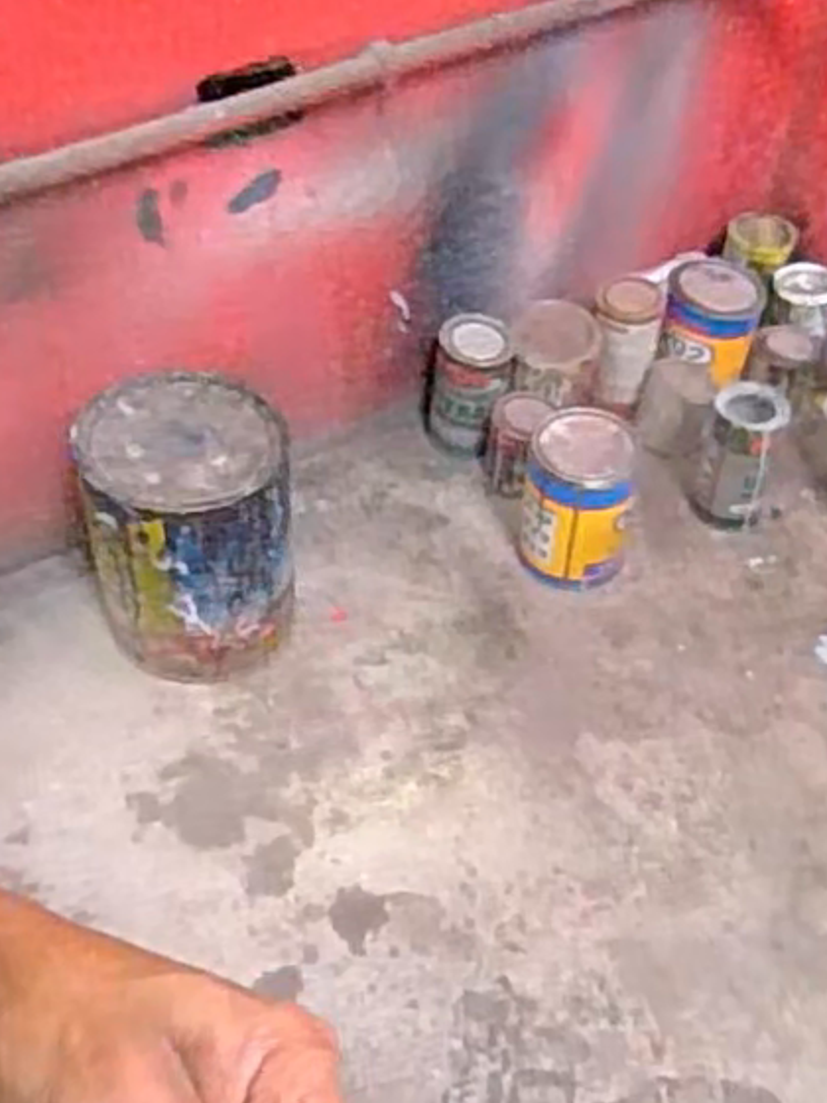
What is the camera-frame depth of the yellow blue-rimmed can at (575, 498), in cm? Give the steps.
Opposite edges: (590, 406), (561, 588)
Actual span parallel to the image plane: about 17.4 cm
Span in pixels = sqrt((590 - 561)^2 + (588 - 406)^2) = 184 px
Focal length: about 1190 px
Depth = focal length * actual span / span in pixels = 1190 * 17.4 / 184 = 112.5 cm
